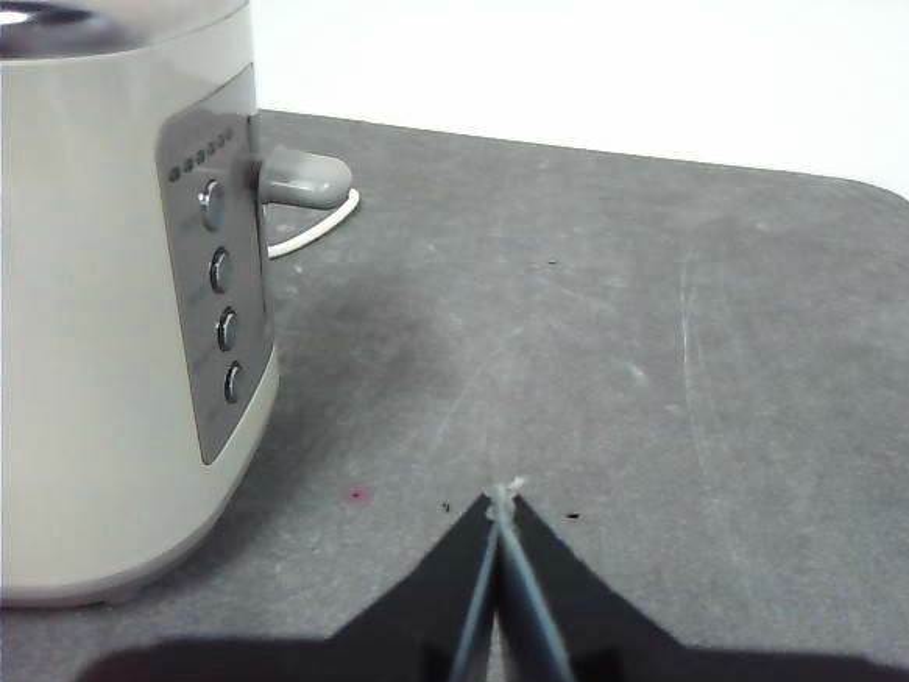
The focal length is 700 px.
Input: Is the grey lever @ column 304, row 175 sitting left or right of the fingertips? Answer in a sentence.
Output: The side of the gripper that the grey lever @ column 304, row 175 is on is the left.
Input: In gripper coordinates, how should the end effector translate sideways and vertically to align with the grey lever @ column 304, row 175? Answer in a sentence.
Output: In the tool frame, pointing the fingers straight at the grey lever @ column 304, row 175 calls for a shift of 7.0 cm left and 4.8 cm up.
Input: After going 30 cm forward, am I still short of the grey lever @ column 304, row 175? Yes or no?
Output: No
